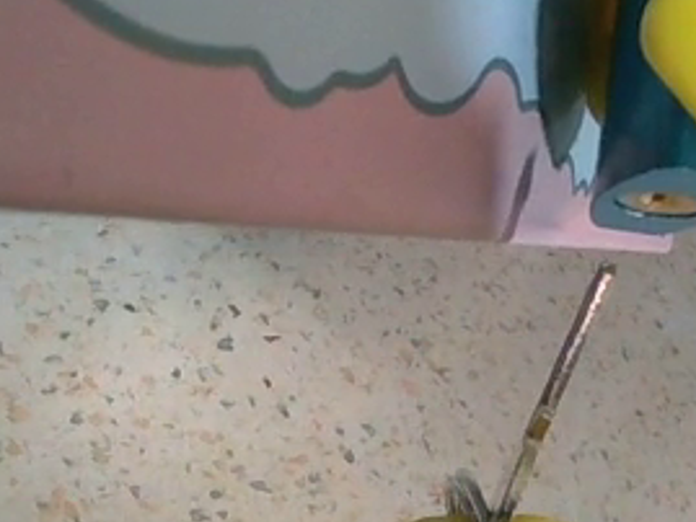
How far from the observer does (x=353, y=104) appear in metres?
0.061

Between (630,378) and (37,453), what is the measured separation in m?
0.173

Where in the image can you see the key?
[554,396]

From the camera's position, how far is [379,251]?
264 millimetres

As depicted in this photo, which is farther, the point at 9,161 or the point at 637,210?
the point at 637,210

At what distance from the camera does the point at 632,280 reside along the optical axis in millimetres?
325

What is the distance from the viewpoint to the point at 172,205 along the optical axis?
0.161ft

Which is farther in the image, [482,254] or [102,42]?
[482,254]

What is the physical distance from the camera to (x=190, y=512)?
18.7cm

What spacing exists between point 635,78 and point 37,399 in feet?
0.442

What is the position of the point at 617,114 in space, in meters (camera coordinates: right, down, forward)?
(0.023, -0.013, 0.085)

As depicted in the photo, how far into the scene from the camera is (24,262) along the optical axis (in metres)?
0.203

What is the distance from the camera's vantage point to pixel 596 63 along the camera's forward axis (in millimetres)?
99

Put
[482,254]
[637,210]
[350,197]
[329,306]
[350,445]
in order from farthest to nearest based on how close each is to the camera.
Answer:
[482,254] > [329,306] > [350,445] > [637,210] > [350,197]

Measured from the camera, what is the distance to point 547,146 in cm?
9.1

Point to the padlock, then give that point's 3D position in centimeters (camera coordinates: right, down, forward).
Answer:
(658, 169), at (2.5, -0.7, 7.9)

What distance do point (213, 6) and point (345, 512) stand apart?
169mm

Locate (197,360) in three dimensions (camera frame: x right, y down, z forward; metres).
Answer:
(-0.030, 0.020, 0.210)

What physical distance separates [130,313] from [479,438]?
87 millimetres
